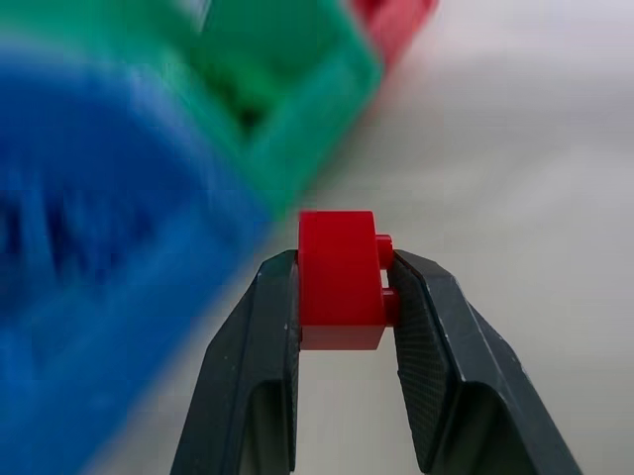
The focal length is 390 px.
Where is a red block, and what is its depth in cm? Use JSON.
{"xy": [338, 278], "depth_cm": 8.8}
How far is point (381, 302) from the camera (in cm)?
8.5
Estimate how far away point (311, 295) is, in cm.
8.7
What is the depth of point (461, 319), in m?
0.066
